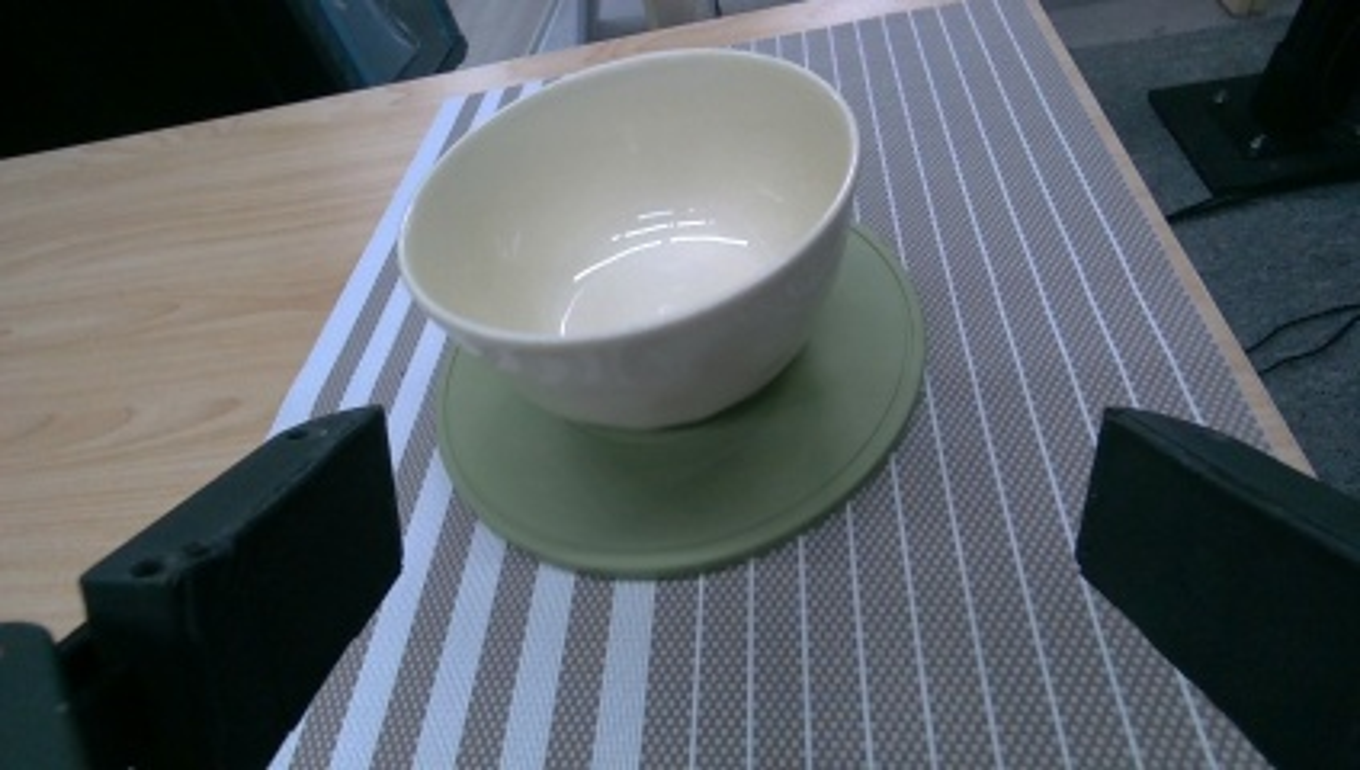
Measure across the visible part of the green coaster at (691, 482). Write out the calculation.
True size ≈ 14.1 cm
Edge pixels: (461, 496), (921, 355)
Apparent size = √((921 - 461)² + (496 - 355)²) = 481 px
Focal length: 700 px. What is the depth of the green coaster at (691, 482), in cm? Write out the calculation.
Depth = focal length · true size / apparent size = 700 · 14.1 / 481 = 20.5 cm
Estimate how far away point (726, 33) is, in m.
0.366
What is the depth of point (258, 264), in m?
0.327
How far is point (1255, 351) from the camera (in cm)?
92.8
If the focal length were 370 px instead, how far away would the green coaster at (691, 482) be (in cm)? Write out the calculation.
Depth = focal length · true size / apparent size = 370 · 14.1 / 481 = 10.8 cm
